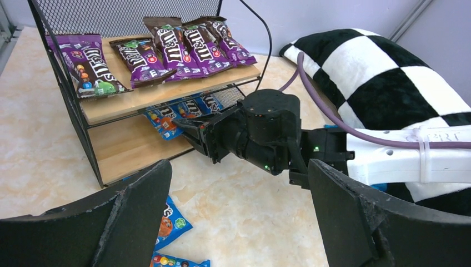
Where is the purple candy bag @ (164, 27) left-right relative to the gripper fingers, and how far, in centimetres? Best guess: 12.1 cm left.
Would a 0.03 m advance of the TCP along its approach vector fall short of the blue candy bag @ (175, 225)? yes
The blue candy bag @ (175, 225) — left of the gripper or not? yes
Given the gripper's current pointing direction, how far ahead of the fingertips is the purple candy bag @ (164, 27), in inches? Estimated 11.5 in.
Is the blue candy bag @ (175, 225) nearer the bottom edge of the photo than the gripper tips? Yes.
